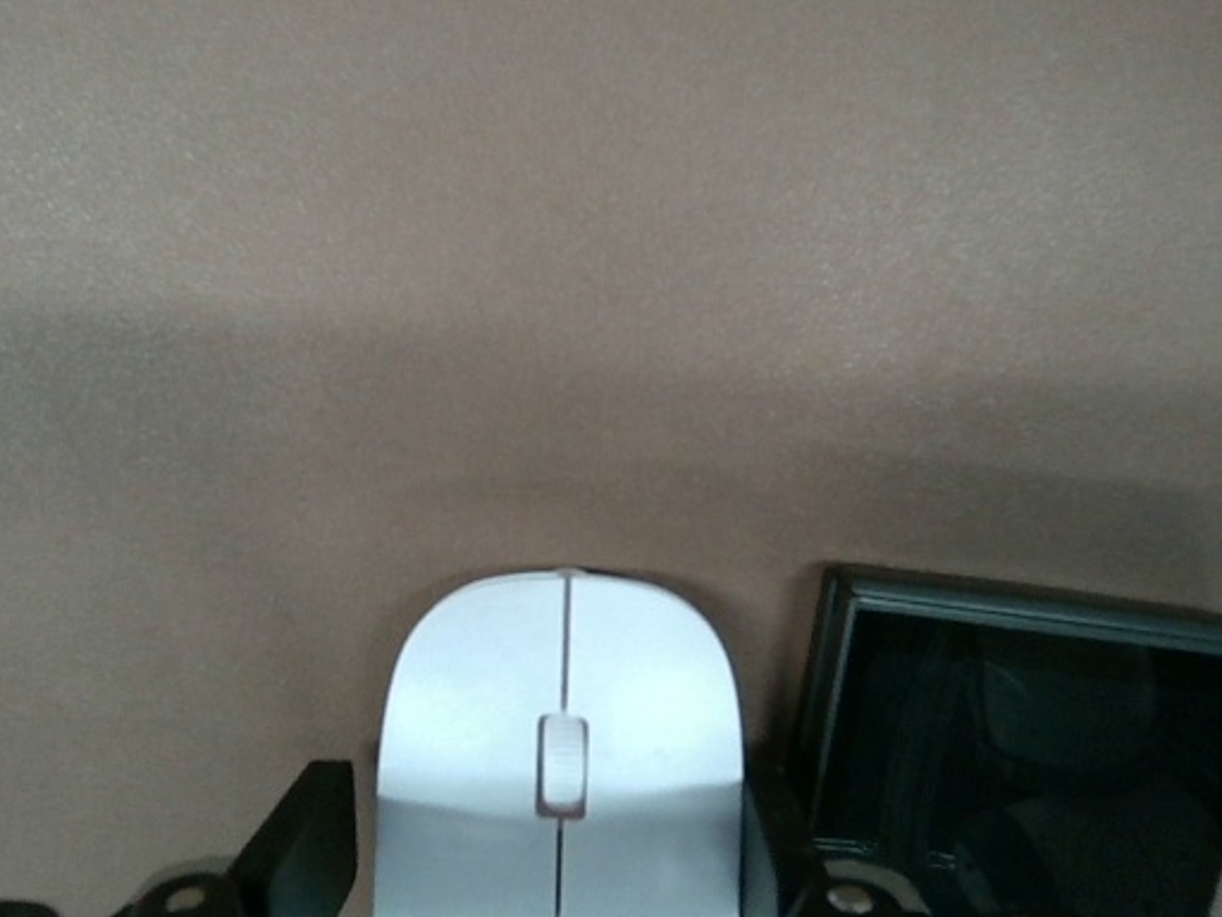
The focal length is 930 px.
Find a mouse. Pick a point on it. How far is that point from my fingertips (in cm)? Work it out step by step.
Where the fingertips would meet: at (543, 837), depth ≈ 16.4 cm
Mouse: at (559, 758), depth ≈ 13.6 cm
Ahead = object depth - fingertip depth = 13.6 - 16.4 = -2.8 cm
Right of the fingertips ≈ 0.4 cm
Down from the fingertips ≈ -2.2 cm
Distance = sqrt(ahead^2 + right^2 + down^2) = sqrt((-2.8)^2 + 0.4^2 + (-2.2)^2) = 3.6 cm
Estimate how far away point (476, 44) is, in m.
0.140
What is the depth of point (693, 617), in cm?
14.1
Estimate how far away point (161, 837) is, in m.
0.158
